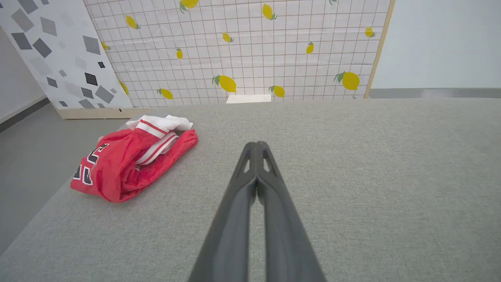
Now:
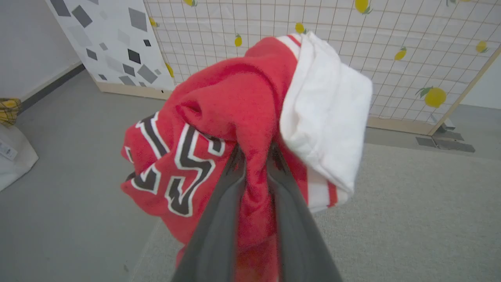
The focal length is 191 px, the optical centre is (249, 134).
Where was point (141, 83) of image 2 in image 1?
[100, 104]
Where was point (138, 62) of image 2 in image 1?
[95, 84]
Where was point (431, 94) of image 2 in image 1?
[346, 79]
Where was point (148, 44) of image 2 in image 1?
[103, 66]
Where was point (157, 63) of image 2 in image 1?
[112, 82]
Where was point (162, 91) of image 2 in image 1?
[120, 109]
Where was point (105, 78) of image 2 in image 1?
[65, 105]
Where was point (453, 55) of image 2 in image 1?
[350, 43]
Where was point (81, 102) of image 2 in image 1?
[42, 130]
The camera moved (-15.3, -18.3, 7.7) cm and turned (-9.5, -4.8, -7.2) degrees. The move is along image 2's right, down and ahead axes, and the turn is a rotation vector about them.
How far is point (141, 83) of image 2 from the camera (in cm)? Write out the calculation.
In image 1: (100, 104)
Lens distortion: small
Without the rotation = (100, 104) rotated by (9.5, 4.8, 7.2) degrees = (125, 56)
Shift in y = 56 - 83 = -27 px
Pixels from centre = 56 - 134 = -78 px
Depth = (focal length × move down - pixels from centre × move ahead) / shift = (191 × (-18.3) - (-78) × 7.7) / (-27) = (-3495.3 - (-600.6)) / (-27) = -2894.7 / (-27) = 107.2 cm
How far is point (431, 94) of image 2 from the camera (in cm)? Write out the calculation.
In image 1: (346, 79)
Lens distortion: too large to triangulate
Depth ≈ 73.5 cm
